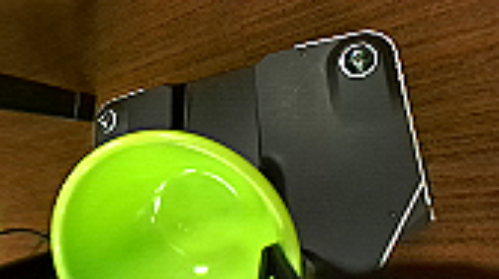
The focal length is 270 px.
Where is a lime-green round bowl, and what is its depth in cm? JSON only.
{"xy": [170, 212], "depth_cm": 16.4}
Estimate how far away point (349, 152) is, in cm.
40.3
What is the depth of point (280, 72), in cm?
47.1
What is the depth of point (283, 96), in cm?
46.0
